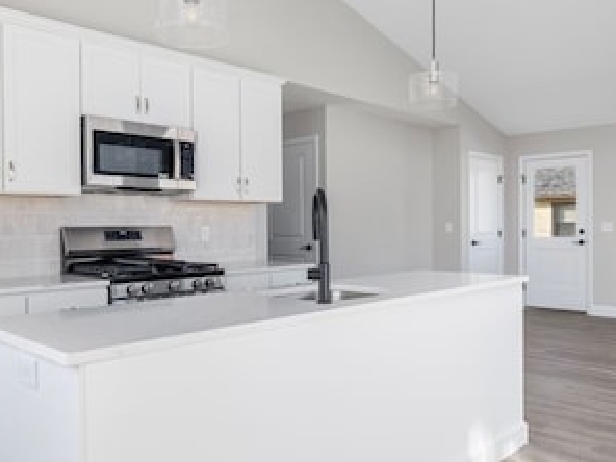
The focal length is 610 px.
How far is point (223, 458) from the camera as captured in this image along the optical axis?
1.77m

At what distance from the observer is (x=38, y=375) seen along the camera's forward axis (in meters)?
1.60

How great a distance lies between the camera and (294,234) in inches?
244

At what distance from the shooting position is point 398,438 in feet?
7.99

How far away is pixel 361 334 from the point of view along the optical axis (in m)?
2.25

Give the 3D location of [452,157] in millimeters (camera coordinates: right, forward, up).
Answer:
(1735, 7278, 881)

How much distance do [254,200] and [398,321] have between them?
2.42 meters

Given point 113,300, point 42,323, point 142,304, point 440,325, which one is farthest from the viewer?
point 113,300

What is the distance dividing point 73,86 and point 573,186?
6.30m

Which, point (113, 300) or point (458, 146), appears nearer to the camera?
point (113, 300)

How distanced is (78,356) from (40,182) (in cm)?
226

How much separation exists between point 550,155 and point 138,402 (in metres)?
7.32

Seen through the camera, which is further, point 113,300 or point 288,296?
point 113,300

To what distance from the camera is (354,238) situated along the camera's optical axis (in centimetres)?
620

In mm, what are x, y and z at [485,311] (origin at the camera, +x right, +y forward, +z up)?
(877, 2976, -396)

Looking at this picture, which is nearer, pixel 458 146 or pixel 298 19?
pixel 298 19

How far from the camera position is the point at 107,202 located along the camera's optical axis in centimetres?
396

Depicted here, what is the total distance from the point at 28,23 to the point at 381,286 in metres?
2.39

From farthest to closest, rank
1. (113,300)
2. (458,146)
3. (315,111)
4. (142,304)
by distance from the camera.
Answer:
(458,146), (315,111), (113,300), (142,304)

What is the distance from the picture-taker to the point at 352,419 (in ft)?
7.29

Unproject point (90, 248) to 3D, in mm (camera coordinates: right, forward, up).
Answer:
(-1348, 3774, -112)

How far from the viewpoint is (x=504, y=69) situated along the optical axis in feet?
21.4

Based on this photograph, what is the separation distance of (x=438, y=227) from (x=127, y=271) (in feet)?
15.4
